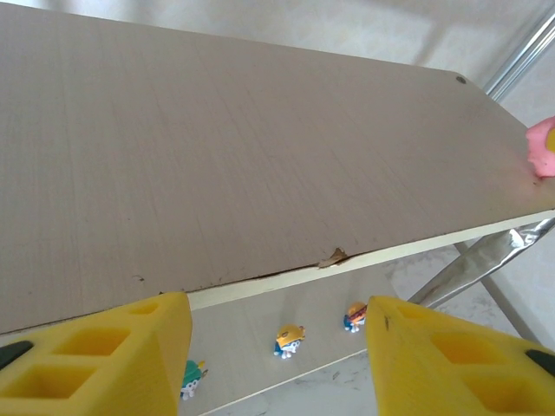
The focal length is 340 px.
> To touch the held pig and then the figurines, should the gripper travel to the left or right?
left
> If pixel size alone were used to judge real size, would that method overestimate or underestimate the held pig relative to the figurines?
overestimate
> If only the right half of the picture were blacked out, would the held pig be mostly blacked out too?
yes
